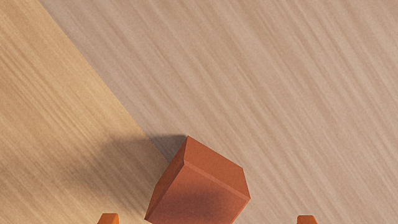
Between point [108, 201] and the block at [198, 189], the more distant from the lens is point [108, 201].
From the viewpoint of this photo, point [142, 77] is 0.147 m away.
The photo places point [145, 205] at a depth of 0.164 m.
The straight-line distance between point [93, 141] and the block at [198, 189] is 0.063 m.
